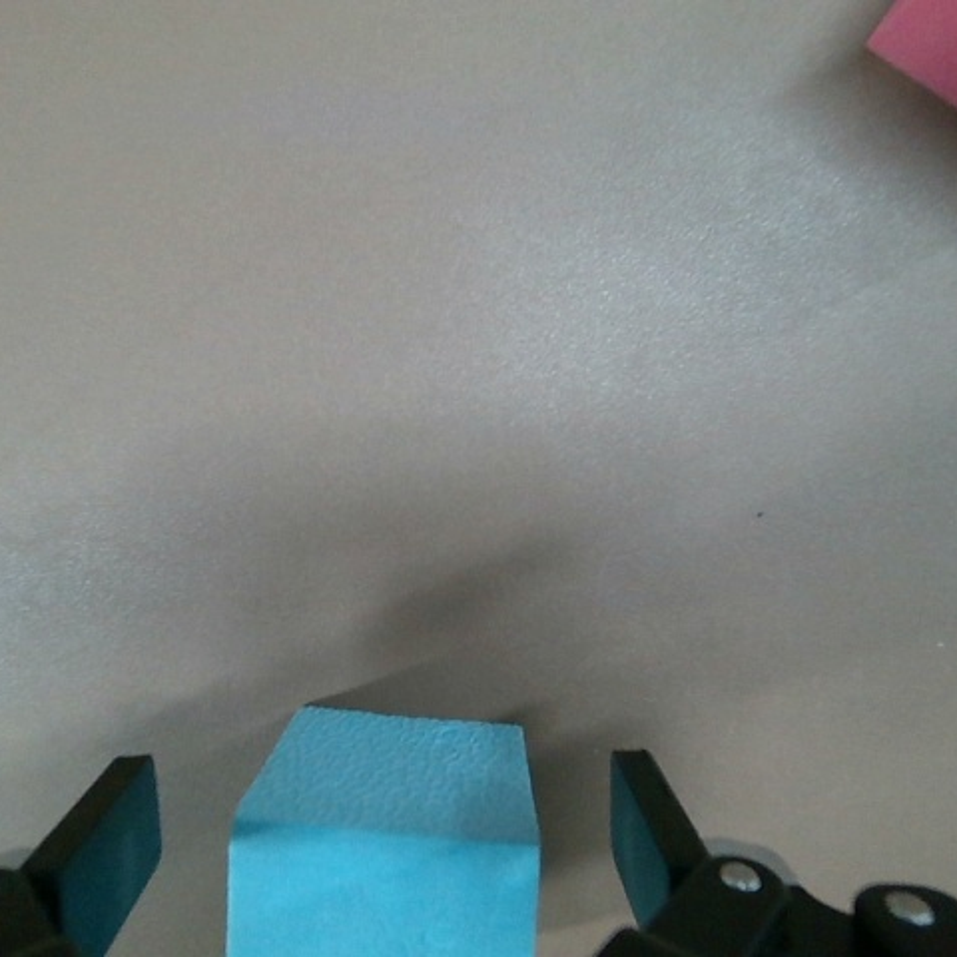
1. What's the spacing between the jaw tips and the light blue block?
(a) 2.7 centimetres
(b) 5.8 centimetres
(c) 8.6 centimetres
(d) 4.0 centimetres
(a)
